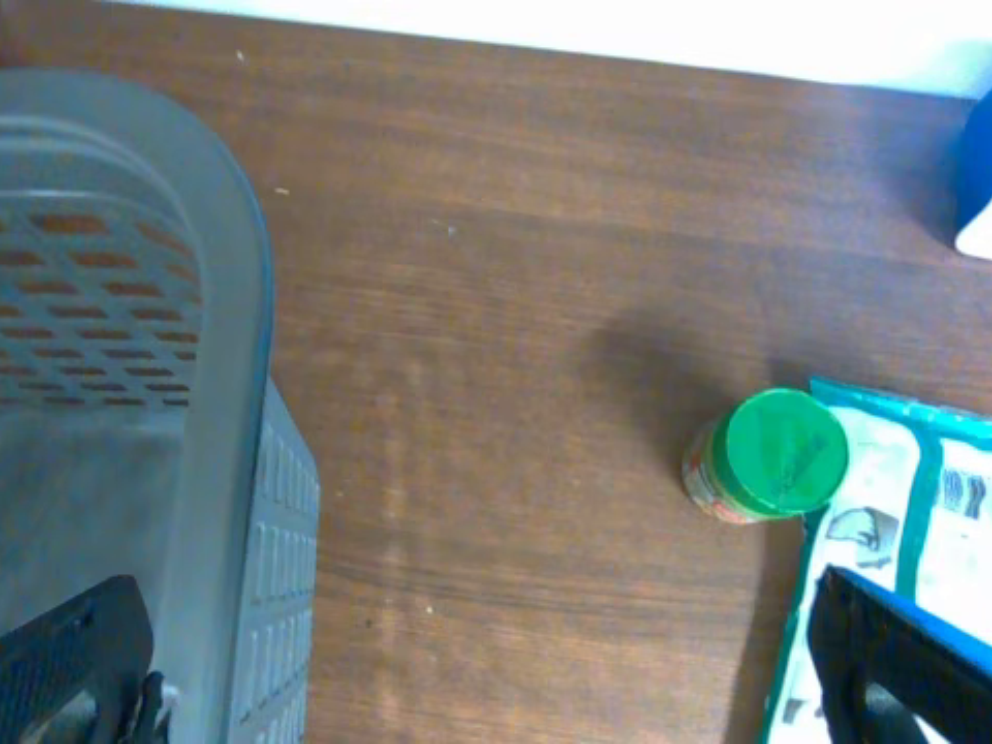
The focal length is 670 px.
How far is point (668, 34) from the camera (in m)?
0.506
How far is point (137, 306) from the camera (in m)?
0.280
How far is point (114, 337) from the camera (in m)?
0.313
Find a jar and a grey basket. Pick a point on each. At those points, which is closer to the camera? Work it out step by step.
Jar: pixel (767, 453), depth ≈ 35.5 cm
Grey basket: pixel (60, 445), depth ≈ 41.4 cm
Depths: 35.5 < 41.4
Answer: jar
